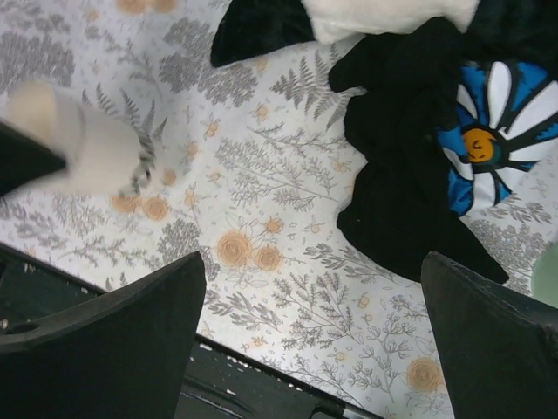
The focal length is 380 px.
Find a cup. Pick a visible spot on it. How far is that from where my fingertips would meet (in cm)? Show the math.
Where the fingertips would meet: pixel (312, 260), depth ≈ 14.9 cm
Cup: pixel (112, 154), depth ≈ 30.9 cm
Ahead = object depth - fingertip depth = 30.9 - 14.9 = 16.0 cm
Right of the fingertips ≈ -16.7 cm
Down from the fingertips ≈ -6.7 cm
Distance = √(ahead² + right² + down²) = √(16.0² + (-16.7)² + (-6.7)²) = 24.1 cm
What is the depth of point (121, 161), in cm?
31.9
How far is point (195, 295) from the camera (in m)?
0.139
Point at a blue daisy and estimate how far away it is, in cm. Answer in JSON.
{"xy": [515, 117], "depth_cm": 33.6}
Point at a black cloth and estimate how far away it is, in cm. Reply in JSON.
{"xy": [397, 222], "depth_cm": 38.9}
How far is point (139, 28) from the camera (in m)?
0.451
